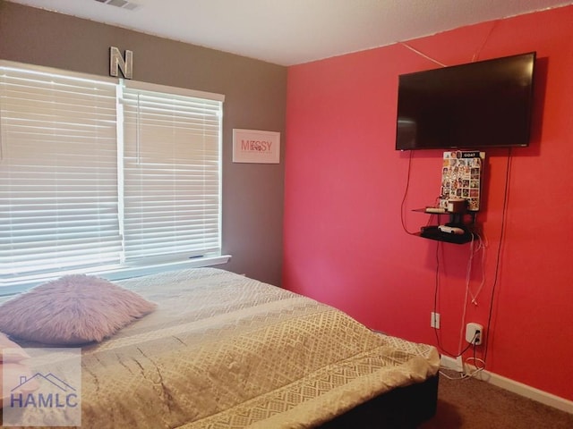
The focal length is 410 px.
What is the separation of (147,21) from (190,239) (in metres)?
1.68

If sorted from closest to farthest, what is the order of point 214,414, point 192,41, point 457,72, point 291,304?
point 214,414 → point 291,304 → point 457,72 → point 192,41

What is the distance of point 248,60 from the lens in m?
3.64

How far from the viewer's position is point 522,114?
2.41m

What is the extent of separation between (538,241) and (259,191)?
226 cm

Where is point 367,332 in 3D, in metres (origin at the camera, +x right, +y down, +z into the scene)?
(0.42, 0.62, 2.15)

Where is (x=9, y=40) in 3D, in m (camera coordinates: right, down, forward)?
(-1.70, -1.07, 2.54)

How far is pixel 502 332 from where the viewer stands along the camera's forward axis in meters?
2.66

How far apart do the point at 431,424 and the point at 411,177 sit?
1646mm

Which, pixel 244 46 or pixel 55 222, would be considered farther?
pixel 244 46

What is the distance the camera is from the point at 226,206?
3.65 m

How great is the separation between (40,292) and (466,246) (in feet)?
8.26

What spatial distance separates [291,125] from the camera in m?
3.95

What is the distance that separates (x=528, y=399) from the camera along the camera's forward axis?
8.31ft

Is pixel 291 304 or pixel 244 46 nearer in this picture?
pixel 291 304

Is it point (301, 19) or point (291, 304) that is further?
point (301, 19)

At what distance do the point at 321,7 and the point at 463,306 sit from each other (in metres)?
2.15

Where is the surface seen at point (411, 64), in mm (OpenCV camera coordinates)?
(910, -1092, 3018)

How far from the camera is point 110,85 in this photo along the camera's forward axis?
2.95 meters

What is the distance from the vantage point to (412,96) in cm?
292

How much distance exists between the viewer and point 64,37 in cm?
272

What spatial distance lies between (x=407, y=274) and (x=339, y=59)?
1.87 metres

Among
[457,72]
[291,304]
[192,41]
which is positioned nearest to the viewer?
[291,304]
